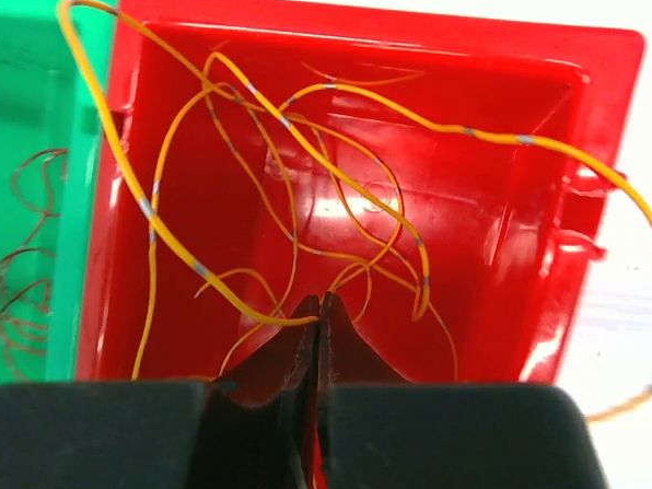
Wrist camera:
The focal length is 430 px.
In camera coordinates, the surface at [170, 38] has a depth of 12 centimeters.
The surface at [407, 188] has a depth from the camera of 17 centimeters.
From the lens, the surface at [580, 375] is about 16 centimeters away.
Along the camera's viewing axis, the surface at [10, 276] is 23 centimeters out.
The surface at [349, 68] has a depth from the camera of 12 centimeters.
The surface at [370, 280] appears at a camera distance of 18 centimeters.
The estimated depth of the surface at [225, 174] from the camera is 16 centimeters.
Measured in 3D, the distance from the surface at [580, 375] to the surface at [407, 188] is 10 centimeters.
